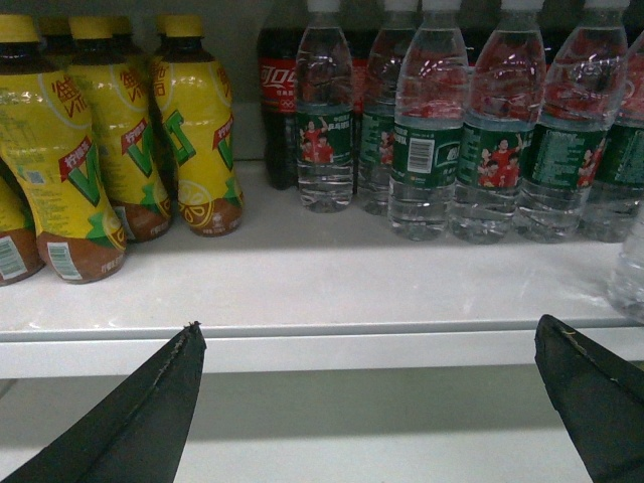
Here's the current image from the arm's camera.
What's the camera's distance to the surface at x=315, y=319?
31.4 cm.
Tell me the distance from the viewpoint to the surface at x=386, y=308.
32.5 cm.
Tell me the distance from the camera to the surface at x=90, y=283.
35.3 cm.
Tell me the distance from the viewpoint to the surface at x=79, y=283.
35.0 cm.
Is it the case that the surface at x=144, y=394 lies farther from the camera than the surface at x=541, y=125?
No.
